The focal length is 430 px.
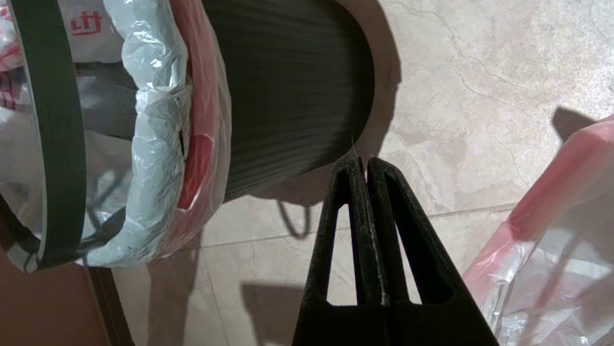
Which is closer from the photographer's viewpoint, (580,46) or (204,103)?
(204,103)

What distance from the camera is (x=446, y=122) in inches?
16.09

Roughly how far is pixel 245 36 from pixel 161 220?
0.459 feet

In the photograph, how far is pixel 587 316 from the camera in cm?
24.8

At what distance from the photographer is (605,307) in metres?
0.245

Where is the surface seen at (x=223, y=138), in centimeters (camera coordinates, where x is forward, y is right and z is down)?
(27.3, -5.1, -2.2)

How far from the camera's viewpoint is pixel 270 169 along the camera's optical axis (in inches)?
14.75

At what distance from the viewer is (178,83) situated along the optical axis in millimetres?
229

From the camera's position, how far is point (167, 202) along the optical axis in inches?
9.99

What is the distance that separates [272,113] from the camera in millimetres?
340

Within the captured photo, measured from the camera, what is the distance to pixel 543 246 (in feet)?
0.877

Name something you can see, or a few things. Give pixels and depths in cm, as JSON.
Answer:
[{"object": "black bin", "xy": [285, 79], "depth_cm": 34.4}, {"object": "new bag", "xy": [150, 112], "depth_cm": 22.9}]

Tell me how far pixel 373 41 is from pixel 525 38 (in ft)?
0.486

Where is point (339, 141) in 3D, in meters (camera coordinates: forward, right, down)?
(0.448, 0.035, -0.033)

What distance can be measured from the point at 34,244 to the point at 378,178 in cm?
34.7

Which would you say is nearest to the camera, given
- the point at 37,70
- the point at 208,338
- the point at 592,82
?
the point at 37,70

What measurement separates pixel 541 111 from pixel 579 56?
5.1 centimetres

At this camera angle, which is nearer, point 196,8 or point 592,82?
point 196,8
